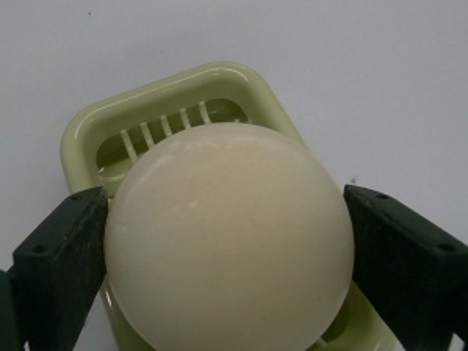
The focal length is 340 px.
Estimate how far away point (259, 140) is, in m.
0.083
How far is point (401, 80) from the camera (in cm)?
17.1
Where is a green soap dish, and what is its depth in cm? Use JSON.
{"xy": [218, 93], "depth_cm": 14.1}
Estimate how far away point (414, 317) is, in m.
0.071
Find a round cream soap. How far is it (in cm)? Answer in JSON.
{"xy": [229, 235], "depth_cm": 7.8}
